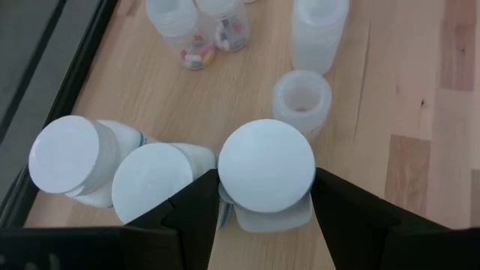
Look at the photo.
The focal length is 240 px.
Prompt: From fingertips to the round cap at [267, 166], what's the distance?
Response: 0.012 metres

